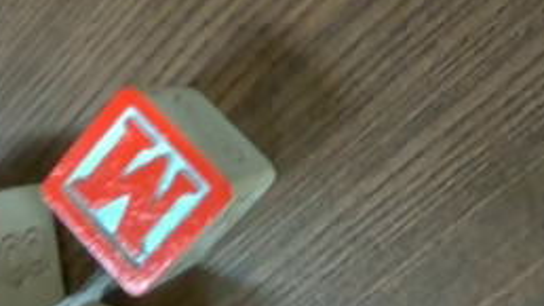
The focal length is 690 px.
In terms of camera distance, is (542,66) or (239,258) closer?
(542,66)

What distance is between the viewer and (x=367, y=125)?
0.15 metres

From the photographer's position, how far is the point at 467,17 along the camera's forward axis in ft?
0.46

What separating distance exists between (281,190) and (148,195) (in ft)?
0.12

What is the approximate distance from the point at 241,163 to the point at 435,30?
4.9 centimetres

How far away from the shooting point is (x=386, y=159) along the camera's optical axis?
0.15 m

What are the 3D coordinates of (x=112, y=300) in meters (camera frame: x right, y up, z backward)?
(-0.039, -0.036, -0.168)

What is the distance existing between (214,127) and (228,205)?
1.9cm

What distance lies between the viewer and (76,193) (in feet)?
0.44

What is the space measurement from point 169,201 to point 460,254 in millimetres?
62

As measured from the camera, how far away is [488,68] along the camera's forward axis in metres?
0.14

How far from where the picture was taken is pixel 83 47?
0.16 metres

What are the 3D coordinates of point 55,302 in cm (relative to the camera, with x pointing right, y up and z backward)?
(-5.2, -3.6, -16.6)

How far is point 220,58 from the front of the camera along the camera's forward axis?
0.15 m

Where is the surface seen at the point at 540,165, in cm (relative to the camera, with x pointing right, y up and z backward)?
(5.4, -0.2, -13.8)

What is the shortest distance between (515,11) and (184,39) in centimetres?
7.2

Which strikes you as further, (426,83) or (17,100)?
(17,100)

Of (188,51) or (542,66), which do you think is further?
(188,51)

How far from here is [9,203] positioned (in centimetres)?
15.4

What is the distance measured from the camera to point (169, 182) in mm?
128

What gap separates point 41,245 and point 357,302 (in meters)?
0.07
